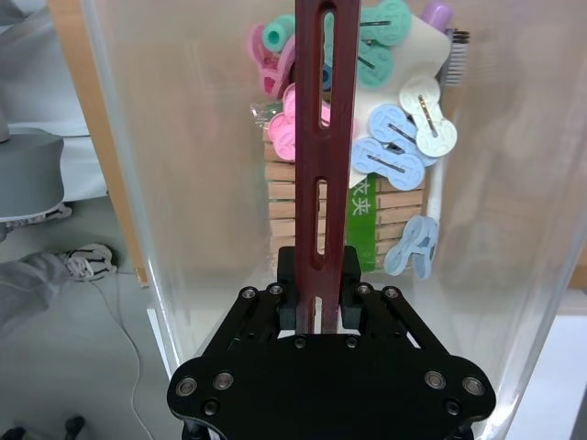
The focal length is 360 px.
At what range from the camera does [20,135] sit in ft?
1.51

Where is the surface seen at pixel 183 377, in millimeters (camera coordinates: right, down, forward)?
(-34, 49, 113)

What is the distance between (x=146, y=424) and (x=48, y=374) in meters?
0.44

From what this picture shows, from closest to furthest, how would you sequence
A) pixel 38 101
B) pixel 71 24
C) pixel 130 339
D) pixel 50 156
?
pixel 71 24 → pixel 50 156 → pixel 38 101 → pixel 130 339

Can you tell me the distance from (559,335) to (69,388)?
66.05 inches

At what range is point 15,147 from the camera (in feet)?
1.33

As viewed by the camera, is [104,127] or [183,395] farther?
[104,127]

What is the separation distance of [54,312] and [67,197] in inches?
28.83

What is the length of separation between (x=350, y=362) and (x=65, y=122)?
57.5 cm

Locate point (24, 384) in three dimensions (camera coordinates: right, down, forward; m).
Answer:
(-1.090, 0.670, 1.456)

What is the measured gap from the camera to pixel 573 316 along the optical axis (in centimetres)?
35.7

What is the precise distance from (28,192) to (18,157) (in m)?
0.04

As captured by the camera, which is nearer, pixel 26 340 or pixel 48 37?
pixel 48 37

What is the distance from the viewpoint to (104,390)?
1.41 m

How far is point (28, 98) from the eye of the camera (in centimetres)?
50.5

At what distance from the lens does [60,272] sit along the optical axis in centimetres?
102.6

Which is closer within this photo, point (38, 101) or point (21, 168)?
point (21, 168)

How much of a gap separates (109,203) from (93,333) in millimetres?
542

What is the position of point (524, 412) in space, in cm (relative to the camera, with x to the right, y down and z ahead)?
(27.3, 22.6, 41.8)

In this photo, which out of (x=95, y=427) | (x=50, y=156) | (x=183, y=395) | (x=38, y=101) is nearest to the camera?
(x=183, y=395)

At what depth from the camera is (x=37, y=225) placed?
1074mm

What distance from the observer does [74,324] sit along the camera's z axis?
1267 millimetres

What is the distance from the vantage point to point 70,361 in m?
1.36
